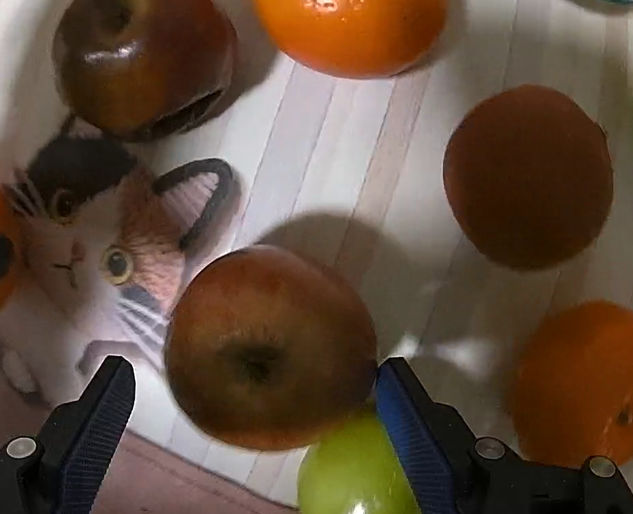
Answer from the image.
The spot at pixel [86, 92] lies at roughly 0.10 m from the camera.
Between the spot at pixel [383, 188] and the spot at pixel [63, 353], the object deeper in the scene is the spot at pixel [63, 353].
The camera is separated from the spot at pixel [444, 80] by 0.13 m.
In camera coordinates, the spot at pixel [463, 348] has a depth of 0.14 m.
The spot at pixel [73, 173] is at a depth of 0.15 m.
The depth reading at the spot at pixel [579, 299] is 0.13 m.
